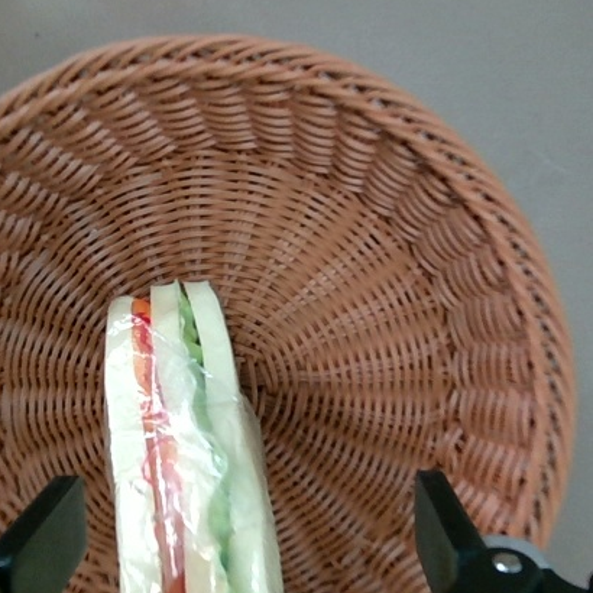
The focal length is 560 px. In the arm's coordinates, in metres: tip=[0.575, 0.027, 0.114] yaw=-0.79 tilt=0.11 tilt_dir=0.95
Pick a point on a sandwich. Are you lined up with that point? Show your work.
Sandwich: pixel (194, 519)
Spot straight below the gripper: (258, 401)
Offset right in the image ≈ -0.018 m
Offset up in the image ≈ -0.028 m
Image right, in the arm's axes = (cos(yaw), sin(yaw)) = (cos(-0.79), sin(-0.79)) = (0.704, -0.710)
Image up, in the arm's axes = (-sin(yaw), cos(yaw)) = (0.710, 0.704)
Move = offset right · image right + offset up · image up = -0.018 · (0.704, -0.710) + (-0.028) · (0.710, 0.704) = (-0.033, -0.007) m
Target = tip + move = (0.575, 0.027) + (-0.033, -0.007) = (0.542, 0.020) m
Distance to move = √((-0.033)² + (-0.007)²) = 0.034 m
Lined up (within 0.02 m)? 0.034 ≥ 0.02, so no
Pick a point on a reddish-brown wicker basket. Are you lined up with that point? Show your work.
Reddish-brown wicker basket: pixel (256, 167)
Spot straight below the gripper: (258, 401)
Offset right in the image ≈ -0.002 m
Offset up in the image ≈ 0.095 m
Image right, in the arm's axes = (cos(yaw), sin(yaw)) = (cos(-0.79), sin(-0.79)) = (0.704, -0.710)
Image up, in the arm's axes = (-sin(yaw), cos(yaw)) = (0.710, 0.704)
Move = offset right · image right + offset up · image up = -0.002 · (0.704, -0.710) + 0.095 · (0.710, 0.704) = (0.066, 0.068) m
Target = tip + move = (0.575, 0.027) + (0.066, 0.068) = (0.641, 0.095) m
Distance to move = √(0.066² + 0.068²) = 0.095 m
Lined up (within 0.02 m)? 0.095 ≥ 0.02, so no
